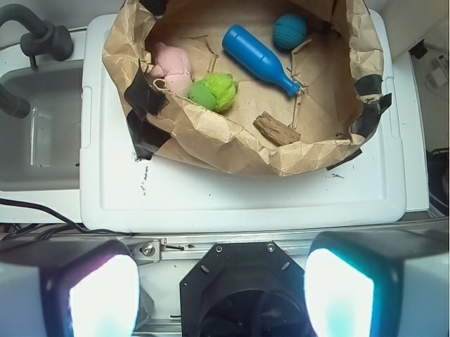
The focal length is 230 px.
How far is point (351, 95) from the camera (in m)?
0.261
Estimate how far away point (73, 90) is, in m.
0.332
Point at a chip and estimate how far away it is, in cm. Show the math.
Pixel: (276, 130)
Edges: (270, 140), (281, 123)
Apparent span = √((281 - 270)² + (140 - 123)²) = 20 px
Real span ≈ 2.5 cm
Depth = focal length × real span / apparent span = 230 × 2.5 / 20 = 28.8 cm
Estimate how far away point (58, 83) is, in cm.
33.4
